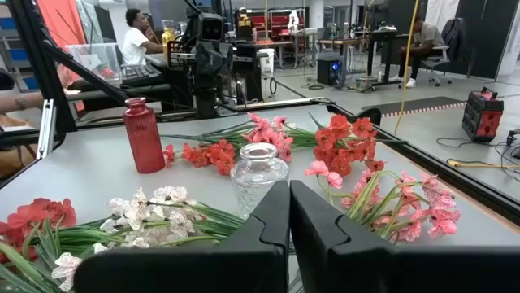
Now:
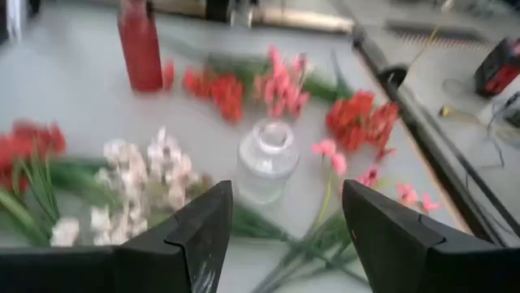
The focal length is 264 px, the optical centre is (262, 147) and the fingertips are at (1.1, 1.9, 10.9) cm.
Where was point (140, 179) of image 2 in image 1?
[143, 218]
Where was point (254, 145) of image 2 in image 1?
[243, 164]
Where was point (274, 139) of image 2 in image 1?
[259, 152]
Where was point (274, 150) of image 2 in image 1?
[261, 158]
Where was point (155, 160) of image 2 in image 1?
[158, 206]
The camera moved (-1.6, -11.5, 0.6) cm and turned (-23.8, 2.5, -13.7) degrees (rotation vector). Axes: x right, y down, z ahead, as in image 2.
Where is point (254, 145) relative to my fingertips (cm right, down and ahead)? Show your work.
Same point in image 1: (243, 164)
Lens distortion: small
Corrected for the turn = (243, 164) rotated by (23.8, -2.5, 13.7) degrees = (240, 44)
Parallax in y = 44 - 145 = -101 px
Pixels from centre = 44 - 147 = -103 px
Depth = (focal length * move down - pixels from centre * move ahead) / parallax = (264 * (-11.5) - (-103) * 0.6) / (-101) = (-3036 - (-61.8)) / (-101) = -2974.2 / (-101) = 29.4 cm
Right of the camera = (x - centre x) * depth / focal length = (254 - 262) * 29.4 / 264 = -0.9 cm
Down from the camera = (y - centre y) * depth / focal length = (145 - 147) * 29.4 / 264 = -0.2 cm
From the fingertips = (right, down, depth) - fingertips = (-0.9, -0.2, 29.4) - (1.1, 1.9, 10.9) = (-2.0, -2.1, 18.5) cm
Would the fingertips close on that exact spot? no
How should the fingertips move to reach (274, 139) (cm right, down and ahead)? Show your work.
Same point in image 1: (259, 152)
Lens distortion: small
Corrected for the turn = (259, 152) rotated by (23.8, -2.5, 13.7) degrees = (259, 35)
Parallax in y = 35 - 139 = -104 px
Pixels from centre = 35 - 147 = -112 px
Depth = (focal length * move down - pixels from centre * move ahead) / parallax = (264 * (-11.5) - (-112) * 0.6) / (-104) = (-3036 - (-67.2)) / (-104) = -2968.8 / (-104) = 28.5 cm
Right of the camera = (x - centre x) * depth / focal length = (274 - 262) * 28.5 / 264 = 1.3 cm
Down from the camera = (y - centre y) * depth / focal length = (139 - 147) * 28.5 / 264 = -0.9 cm
From the fingertips = (right, down, depth) - fingertips = (1.3, -0.9, 28.5) - (1.1, 1.9, 10.9) = (0.2, -2.8, 17.6) cm
Would the fingertips close on that exact spot? no
